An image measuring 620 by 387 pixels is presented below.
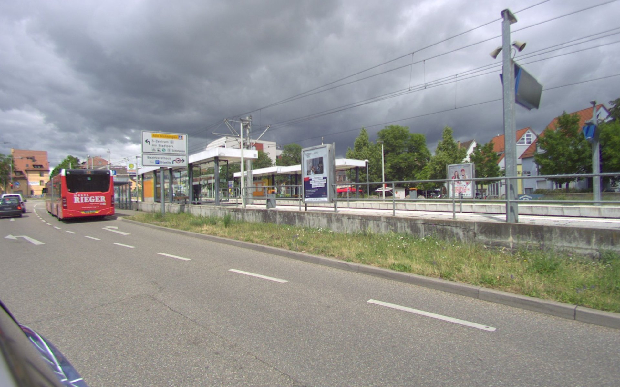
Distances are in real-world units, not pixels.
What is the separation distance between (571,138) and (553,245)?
117 ft

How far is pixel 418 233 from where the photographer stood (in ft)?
25.5

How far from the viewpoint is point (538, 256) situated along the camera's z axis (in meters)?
5.42

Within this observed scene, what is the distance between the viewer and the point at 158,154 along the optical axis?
18029mm

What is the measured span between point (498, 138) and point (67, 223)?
73.0 metres

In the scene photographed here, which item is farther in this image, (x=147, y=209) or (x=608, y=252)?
(x=147, y=209)

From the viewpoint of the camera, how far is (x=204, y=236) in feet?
37.4

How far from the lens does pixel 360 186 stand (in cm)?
931

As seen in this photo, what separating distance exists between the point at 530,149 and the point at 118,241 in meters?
59.3

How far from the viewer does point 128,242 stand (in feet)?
36.6

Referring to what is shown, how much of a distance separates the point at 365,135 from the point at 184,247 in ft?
89.7

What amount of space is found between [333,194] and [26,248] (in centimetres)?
1017

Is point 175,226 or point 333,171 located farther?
point 175,226

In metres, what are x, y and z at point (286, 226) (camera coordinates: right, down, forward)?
(-0.66, 1.21, 11.71)

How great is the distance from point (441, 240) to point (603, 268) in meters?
2.72

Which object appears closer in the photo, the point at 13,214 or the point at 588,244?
the point at 588,244

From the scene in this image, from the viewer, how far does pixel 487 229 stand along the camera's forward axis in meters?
6.62

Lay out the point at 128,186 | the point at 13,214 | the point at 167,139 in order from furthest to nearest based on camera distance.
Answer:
the point at 128,186 > the point at 13,214 > the point at 167,139

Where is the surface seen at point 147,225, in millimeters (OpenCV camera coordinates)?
(-7872, 1602, 16107)

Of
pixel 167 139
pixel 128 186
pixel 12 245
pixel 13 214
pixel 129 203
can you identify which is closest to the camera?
pixel 12 245

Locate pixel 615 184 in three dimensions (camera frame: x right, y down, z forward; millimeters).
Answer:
(36360, -845, 37723)

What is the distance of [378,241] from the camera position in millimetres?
8006

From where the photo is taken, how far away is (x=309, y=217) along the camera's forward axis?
1074 cm
